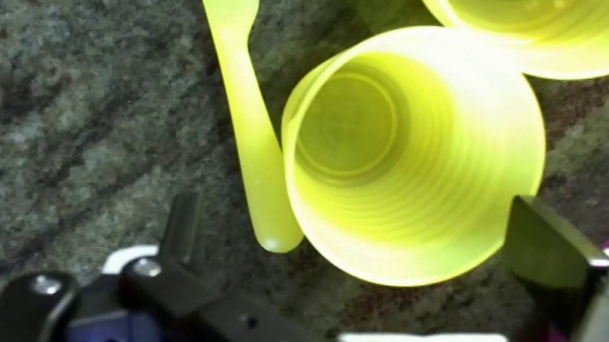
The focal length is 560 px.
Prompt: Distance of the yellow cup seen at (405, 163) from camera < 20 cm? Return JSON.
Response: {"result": false}

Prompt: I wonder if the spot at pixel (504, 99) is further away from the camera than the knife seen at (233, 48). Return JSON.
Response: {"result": false}

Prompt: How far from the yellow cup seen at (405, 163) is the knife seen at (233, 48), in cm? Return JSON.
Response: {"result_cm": 8.6}

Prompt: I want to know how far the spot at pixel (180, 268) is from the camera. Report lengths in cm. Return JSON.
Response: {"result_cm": 11.8}

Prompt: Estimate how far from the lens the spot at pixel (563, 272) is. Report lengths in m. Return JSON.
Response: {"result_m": 0.139}

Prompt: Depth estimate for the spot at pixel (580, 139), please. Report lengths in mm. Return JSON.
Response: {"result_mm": 271}

